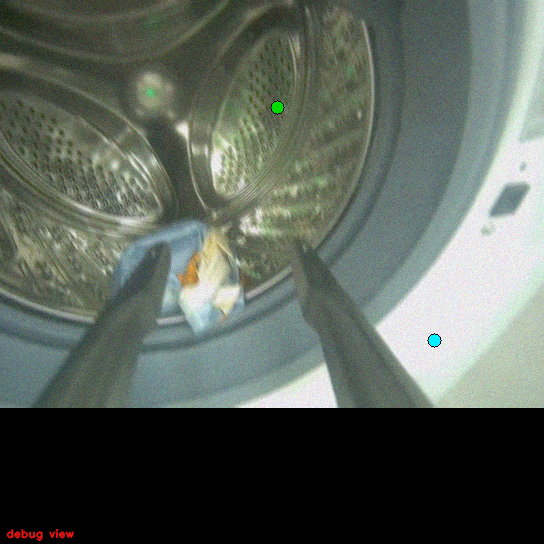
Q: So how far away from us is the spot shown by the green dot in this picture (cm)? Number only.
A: 40.7
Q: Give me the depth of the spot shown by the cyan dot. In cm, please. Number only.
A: 22.8
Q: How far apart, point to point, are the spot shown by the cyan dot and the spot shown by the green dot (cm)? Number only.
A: 32.6
